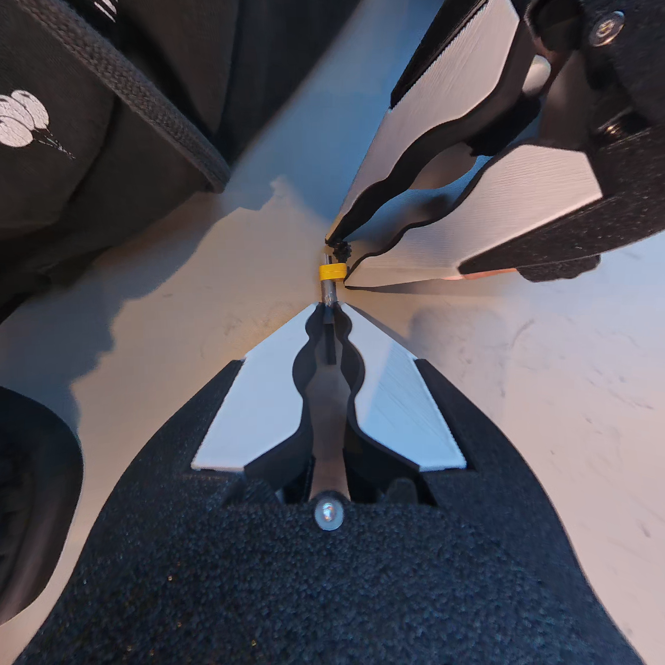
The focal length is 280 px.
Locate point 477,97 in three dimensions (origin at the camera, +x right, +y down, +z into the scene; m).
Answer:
(0.045, -0.073, 0.086)

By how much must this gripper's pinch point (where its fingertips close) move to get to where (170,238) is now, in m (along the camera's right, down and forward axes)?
(-0.098, -0.042, 0.016)

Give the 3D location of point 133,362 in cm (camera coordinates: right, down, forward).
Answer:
(-11.8, 1.8, 16.6)

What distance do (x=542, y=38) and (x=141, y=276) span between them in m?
0.20

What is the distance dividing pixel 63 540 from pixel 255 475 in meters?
0.19

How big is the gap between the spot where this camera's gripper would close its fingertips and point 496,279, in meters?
0.09

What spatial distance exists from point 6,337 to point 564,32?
0.971ft

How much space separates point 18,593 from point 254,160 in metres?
0.27

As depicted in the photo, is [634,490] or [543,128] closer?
[543,128]

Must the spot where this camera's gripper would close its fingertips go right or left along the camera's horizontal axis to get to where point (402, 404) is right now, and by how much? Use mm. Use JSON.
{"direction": "right", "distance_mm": 20}

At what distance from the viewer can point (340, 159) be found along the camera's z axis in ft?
0.53

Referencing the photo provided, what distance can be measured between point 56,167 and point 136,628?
149 mm

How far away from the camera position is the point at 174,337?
0.539ft

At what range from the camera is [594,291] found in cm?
14.5

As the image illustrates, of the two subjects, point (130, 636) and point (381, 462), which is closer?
point (130, 636)

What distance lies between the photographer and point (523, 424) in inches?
5.65

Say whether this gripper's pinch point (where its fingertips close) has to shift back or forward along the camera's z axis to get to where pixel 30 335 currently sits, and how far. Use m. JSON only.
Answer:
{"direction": "forward", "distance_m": 0.020}

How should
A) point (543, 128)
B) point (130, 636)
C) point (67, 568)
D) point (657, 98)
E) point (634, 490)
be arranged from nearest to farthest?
point (130, 636)
point (657, 98)
point (543, 128)
point (634, 490)
point (67, 568)

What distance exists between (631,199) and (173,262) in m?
0.20

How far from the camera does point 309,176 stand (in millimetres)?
163

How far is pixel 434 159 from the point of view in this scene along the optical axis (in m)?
0.12

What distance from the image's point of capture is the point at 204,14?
101mm

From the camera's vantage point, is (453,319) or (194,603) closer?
(194,603)

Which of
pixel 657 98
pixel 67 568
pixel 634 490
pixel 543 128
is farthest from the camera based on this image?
pixel 67 568

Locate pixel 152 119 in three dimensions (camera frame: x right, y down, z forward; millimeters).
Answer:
(-65, -77, 101)

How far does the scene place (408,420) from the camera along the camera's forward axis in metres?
0.07

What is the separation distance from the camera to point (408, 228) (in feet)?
0.36
